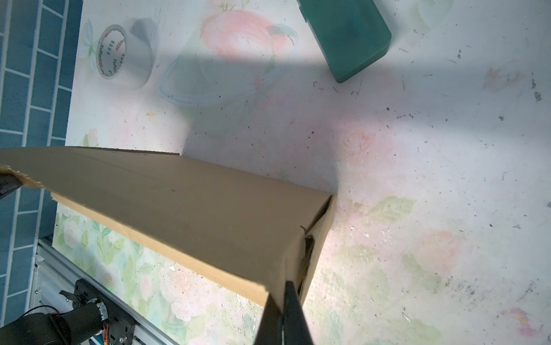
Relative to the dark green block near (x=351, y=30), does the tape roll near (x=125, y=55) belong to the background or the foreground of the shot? The background.
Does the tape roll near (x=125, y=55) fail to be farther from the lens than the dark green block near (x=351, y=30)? No.
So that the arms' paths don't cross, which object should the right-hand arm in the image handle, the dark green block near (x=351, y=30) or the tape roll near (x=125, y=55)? The dark green block.
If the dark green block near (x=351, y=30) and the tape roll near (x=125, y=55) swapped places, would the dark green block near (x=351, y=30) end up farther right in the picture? No.
